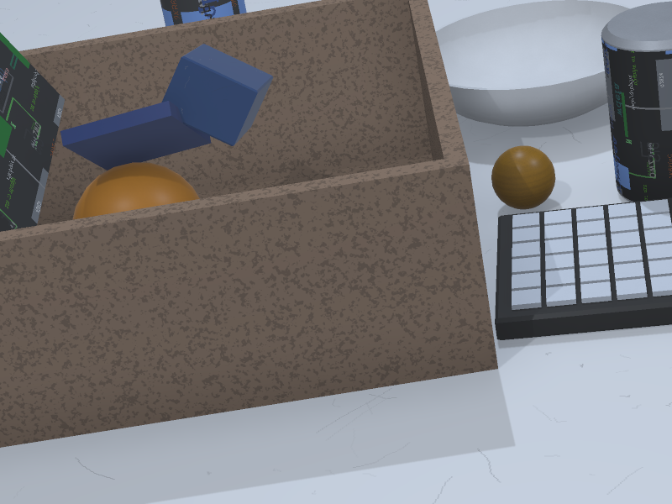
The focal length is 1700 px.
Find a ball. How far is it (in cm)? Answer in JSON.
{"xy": [523, 177], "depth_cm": 104.2}
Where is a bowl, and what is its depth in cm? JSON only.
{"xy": [527, 60], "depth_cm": 126.3}
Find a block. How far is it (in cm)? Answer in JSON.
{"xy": [217, 93], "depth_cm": 97.1}
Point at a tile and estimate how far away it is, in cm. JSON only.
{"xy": [133, 136], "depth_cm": 98.1}
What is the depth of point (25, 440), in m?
0.913
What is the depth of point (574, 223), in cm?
100.7
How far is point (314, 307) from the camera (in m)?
0.882
